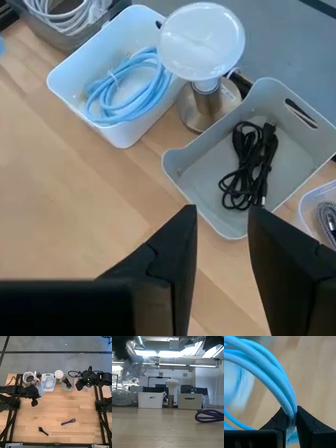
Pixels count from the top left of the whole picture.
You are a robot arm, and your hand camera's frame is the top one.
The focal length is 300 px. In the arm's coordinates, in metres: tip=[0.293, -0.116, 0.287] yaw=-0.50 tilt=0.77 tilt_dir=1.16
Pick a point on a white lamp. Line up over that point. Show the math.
White lamp: pixel (200, 42)
Where the gripper would land: (223, 275)
Gap right in the image ≈ -0.019 m
Gap up in the image ≈ 0.221 m
Image right, in the arm's axes = (cos(yaw), sin(yaw)) = (cos(-0.50), sin(-0.50)) = (0.878, -0.479)
Image up, in the arm's axes = (-sin(yaw), cos(yaw)) = (0.479, 0.878)
Move = gap right * image right + gap up * image up = -0.019 * (0.878, -0.479) + 0.221 * (0.479, 0.878) = (0.089, 0.203) m
New position = tip + move = (0.293, -0.116) + (0.089, 0.203) = (0.382, 0.087) m
Length of the move = sqrt(0.089^2 + 0.203^2) = 0.222 m
Lined up already (within 0.02 m)? 0.222 >= 0.02, so no
